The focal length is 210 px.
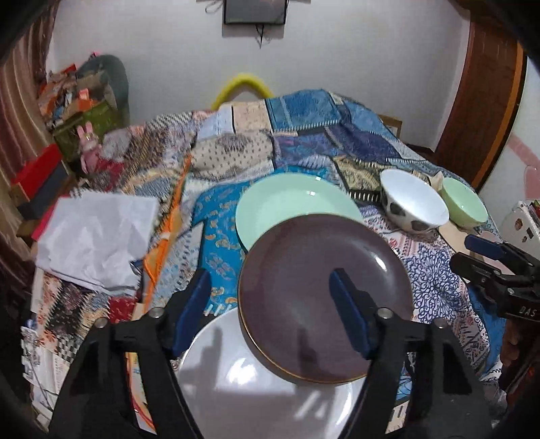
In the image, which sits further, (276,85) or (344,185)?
(276,85)

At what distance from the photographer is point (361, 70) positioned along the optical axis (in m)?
1.222

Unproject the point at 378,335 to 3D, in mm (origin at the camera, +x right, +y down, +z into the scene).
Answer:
(40, 44, 61)

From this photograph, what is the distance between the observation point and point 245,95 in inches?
52.01

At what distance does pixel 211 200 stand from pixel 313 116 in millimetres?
551

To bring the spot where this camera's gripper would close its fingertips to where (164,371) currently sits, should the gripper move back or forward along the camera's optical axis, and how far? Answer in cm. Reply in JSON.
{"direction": "back", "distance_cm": 8.7}

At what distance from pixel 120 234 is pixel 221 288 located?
383mm

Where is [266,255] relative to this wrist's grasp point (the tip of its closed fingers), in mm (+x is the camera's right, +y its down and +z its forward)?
(-4, 5, 86)

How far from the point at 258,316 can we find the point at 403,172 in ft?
1.162

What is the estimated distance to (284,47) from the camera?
107.3cm

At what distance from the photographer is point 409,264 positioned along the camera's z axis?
232 millimetres

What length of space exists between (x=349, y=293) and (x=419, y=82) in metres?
2.213

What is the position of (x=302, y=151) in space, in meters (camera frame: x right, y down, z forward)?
(0.086, -0.179, 0.535)

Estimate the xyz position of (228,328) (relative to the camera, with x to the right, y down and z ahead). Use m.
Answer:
(-0.041, 0.106, 0.178)

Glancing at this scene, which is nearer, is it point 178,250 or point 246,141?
point 178,250

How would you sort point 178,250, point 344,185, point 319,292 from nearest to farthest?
point 319,292, point 178,250, point 344,185

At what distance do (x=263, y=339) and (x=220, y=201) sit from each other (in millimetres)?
214

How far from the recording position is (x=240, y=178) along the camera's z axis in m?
0.439

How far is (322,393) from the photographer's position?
14.3 cm

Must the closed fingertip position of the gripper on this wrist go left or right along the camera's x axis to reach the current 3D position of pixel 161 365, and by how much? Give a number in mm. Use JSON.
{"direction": "left", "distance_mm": 34}

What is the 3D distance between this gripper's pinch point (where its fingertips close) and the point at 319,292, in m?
0.100

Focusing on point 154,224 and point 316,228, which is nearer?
point 316,228

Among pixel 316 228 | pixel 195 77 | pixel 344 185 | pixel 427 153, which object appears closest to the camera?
pixel 316 228

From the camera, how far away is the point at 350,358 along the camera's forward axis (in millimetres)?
154

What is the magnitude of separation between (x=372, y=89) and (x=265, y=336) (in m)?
1.885

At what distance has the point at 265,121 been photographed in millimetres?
693

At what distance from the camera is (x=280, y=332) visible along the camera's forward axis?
17.0cm
